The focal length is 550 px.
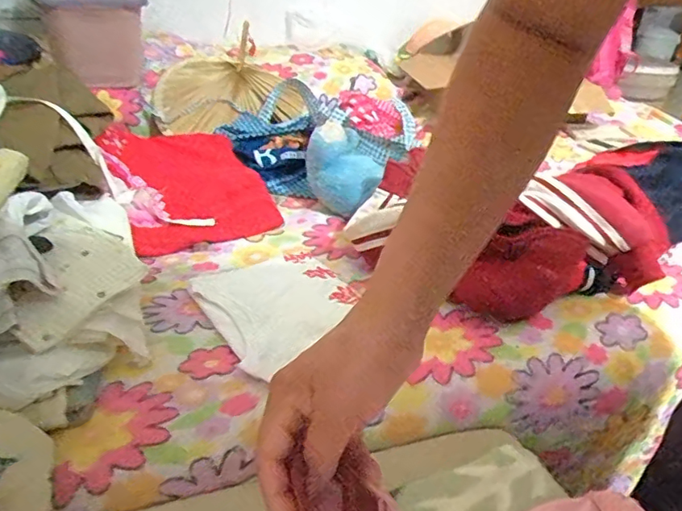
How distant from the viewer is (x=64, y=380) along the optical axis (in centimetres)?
53.1

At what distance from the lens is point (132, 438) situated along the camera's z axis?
52.2cm

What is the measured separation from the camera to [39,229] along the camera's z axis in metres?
0.625

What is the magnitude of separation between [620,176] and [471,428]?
0.516m

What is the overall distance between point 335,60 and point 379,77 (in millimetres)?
108

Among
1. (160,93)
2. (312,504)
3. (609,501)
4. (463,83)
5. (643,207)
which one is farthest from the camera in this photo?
(160,93)

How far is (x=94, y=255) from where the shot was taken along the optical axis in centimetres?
62.0

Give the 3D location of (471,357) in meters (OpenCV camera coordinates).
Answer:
(0.152, 0.118, 0.638)

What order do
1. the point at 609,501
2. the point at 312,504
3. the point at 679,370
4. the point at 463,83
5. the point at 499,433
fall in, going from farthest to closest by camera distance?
the point at 679,370, the point at 499,433, the point at 609,501, the point at 463,83, the point at 312,504

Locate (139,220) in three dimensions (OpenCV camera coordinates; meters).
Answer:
(-0.295, -0.051, 0.805)

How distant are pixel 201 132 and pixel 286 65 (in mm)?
279

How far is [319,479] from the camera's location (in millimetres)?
300

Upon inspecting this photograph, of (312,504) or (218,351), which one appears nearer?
(312,504)

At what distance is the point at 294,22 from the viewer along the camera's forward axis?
1.344 meters

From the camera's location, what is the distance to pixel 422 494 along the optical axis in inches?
19.37

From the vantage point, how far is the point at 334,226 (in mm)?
888

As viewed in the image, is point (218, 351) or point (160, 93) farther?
point (160, 93)

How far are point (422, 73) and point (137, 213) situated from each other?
0.873 metres

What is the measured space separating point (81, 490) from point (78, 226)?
303 millimetres

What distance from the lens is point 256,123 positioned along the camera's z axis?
1071 millimetres

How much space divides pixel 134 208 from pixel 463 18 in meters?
1.120

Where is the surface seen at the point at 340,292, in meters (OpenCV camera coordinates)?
(-0.001, 0.049, 0.718)

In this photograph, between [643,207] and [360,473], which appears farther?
[643,207]
